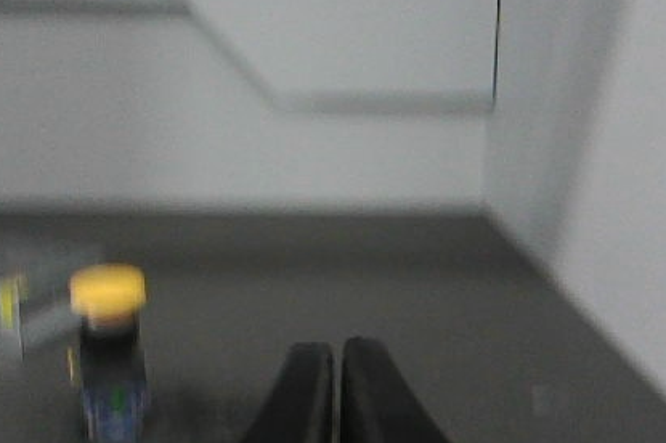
Report the distance the yellow cap lies ahead of the fingertips along the gripper's heading.
The axial distance from the jaws to the yellow cap is 273 millimeters.
Side of the yellow cap with respect to the end effector: left or right?
In this image, the yellow cap sits on the gripper's left.
